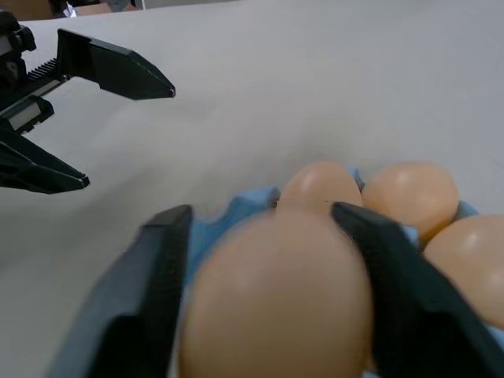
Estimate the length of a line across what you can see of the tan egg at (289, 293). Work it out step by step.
Actual size ≈ 4.0 cm
Edges: (191, 293), (370, 293)
Size in pixels = 370 - 191 = 179 px
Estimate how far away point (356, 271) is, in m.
0.070
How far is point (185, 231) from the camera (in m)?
0.085
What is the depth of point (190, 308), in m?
0.070
